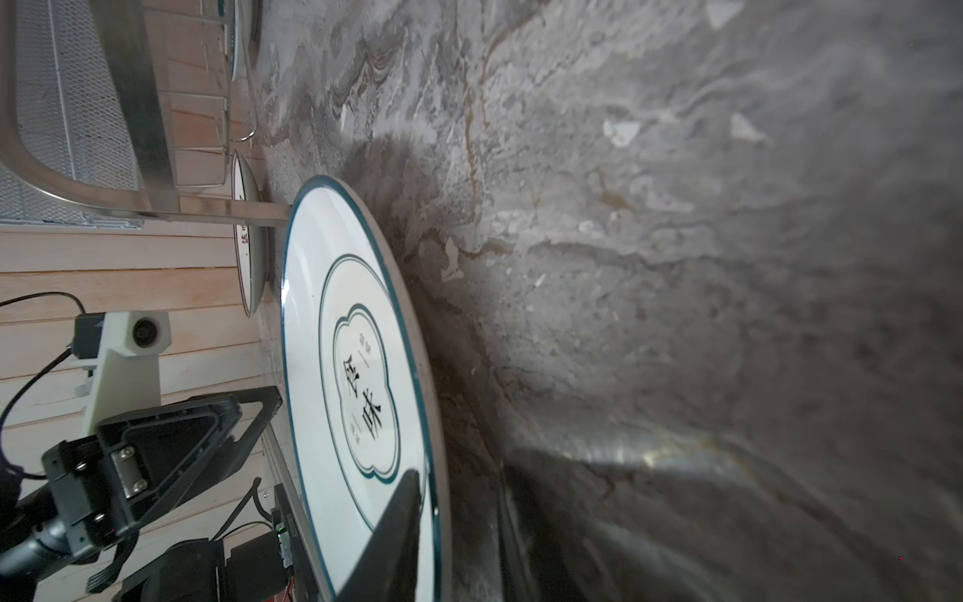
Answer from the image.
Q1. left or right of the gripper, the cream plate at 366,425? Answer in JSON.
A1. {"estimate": "left"}

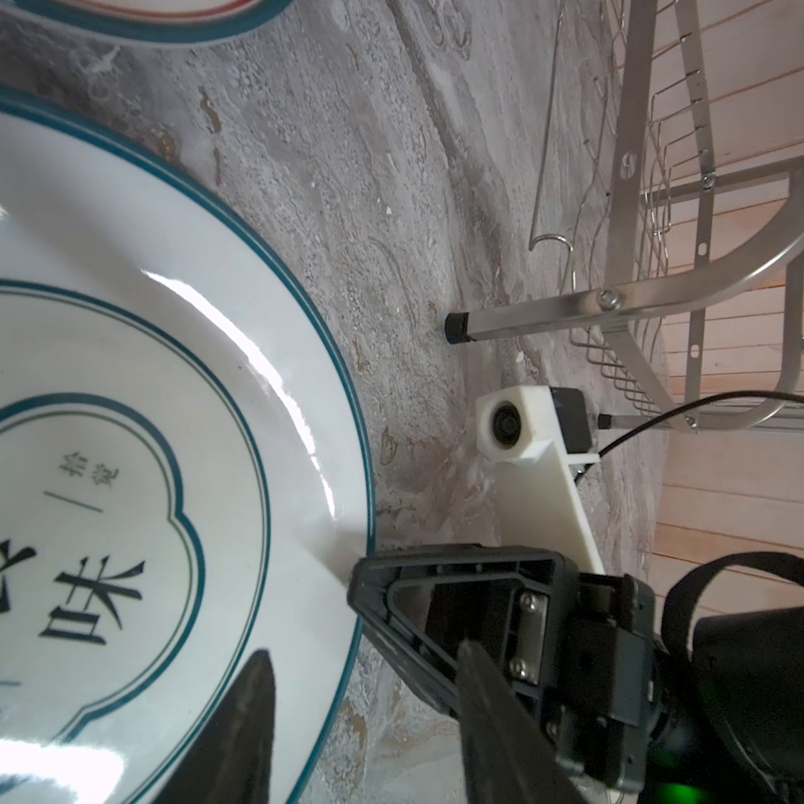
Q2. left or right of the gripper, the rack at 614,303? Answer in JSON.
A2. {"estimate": "right"}

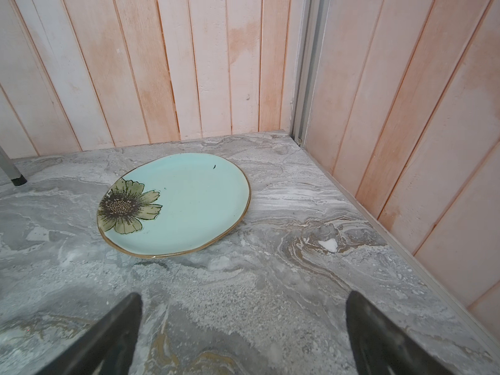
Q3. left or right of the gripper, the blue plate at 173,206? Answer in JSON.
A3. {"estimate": "left"}

